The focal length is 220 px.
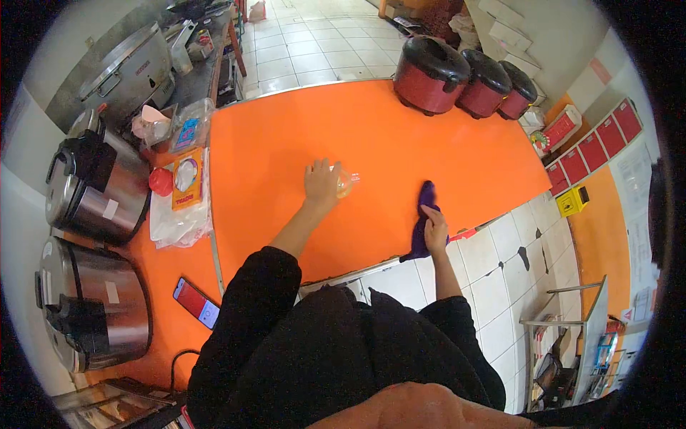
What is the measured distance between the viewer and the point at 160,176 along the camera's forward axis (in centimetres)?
55.2

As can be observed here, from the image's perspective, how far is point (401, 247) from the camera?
0.592m

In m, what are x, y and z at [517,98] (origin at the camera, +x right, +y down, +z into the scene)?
(1.010, -0.619, 0.729)

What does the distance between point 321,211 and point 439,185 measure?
0.677 m

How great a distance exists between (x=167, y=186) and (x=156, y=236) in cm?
16.9

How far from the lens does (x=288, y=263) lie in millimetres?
412

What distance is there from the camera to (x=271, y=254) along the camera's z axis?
408 millimetres

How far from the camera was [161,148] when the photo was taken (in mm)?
567

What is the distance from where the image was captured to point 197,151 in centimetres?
60.2

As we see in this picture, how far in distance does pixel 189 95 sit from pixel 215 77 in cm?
18.7

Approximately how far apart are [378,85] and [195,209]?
0.812 meters

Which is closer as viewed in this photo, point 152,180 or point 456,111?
point 152,180

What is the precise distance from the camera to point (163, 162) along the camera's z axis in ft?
1.885

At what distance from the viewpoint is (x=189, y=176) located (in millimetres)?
572

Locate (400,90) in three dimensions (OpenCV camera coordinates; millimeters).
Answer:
(267, -469, 717)

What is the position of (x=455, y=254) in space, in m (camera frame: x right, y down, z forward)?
(0.967, 0.321, 1.484)

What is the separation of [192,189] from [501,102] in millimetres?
1343

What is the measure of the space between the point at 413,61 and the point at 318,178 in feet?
1.850

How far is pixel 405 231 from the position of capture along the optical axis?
1.977 feet

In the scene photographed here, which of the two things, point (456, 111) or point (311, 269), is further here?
point (456, 111)
